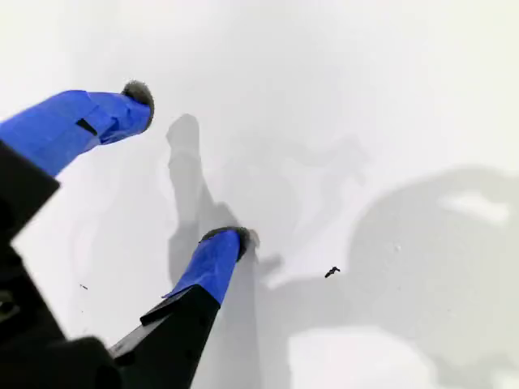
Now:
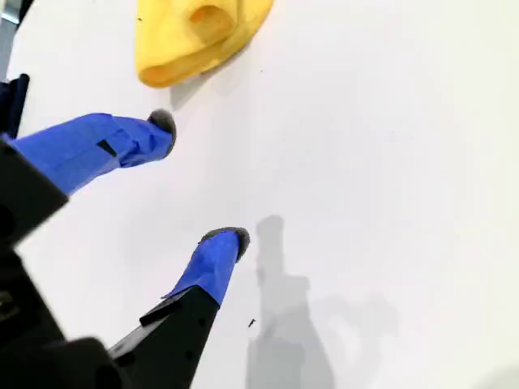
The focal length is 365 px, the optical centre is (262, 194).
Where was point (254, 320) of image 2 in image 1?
[329, 269]
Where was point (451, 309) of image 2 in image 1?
out of view
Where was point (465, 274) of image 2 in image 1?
out of view
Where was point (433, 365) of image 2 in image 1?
out of view
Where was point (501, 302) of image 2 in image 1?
out of view
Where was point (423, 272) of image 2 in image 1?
out of view
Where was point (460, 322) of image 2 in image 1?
out of view
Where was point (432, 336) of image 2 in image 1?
out of view
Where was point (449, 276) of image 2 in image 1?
out of view
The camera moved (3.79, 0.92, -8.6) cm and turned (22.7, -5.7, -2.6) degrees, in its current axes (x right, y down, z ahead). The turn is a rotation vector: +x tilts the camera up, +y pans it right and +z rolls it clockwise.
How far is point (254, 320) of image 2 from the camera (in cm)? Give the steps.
Same point in image 1: (329, 269)
Lens distortion: small
Corrected for the turn = (329, 269) rotated by (-22.7, 5.7, 2.6) degrees = (377, 453)
Shift in y = 453 - 320 = 133 px
Pixels from centre = 453 - 194 = 259 px
Depth = (focal length × move down - pixels from centre × move ahead) / shift = (365 × 0.92 - 259 × (-8.6)) / 133 = (335.8 - (-2227.4)) / 133 = 2563.2 / 133 = 19.3 cm
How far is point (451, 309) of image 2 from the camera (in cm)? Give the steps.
Same point in image 1: out of view, so can't triangulate
Estimated depth ≈ 13.5 cm
